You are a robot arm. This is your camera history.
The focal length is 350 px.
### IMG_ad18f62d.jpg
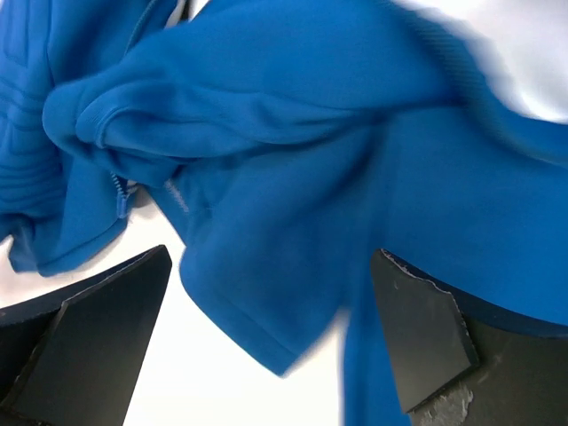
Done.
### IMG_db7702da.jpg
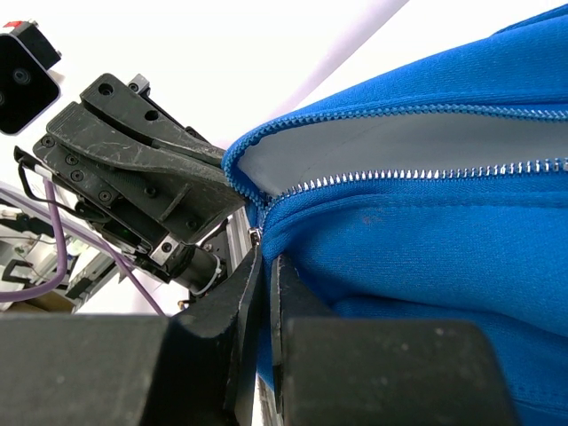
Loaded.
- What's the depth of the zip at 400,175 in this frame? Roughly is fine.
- 5 inches
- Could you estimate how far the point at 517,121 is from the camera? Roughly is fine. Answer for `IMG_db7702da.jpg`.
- 5 inches
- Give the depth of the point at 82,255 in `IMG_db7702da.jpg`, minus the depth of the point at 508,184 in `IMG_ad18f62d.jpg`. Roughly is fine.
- 36 inches
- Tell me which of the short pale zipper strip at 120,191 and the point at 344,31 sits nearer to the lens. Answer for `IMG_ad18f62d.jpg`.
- the point at 344,31
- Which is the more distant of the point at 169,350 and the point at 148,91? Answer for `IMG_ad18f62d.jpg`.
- the point at 169,350
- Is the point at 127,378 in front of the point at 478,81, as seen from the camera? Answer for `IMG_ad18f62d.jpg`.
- yes
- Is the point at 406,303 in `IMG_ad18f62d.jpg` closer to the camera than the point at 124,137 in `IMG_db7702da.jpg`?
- yes
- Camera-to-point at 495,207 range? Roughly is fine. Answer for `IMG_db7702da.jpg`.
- 4 inches
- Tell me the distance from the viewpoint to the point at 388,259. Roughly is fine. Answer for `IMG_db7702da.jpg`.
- 5 inches
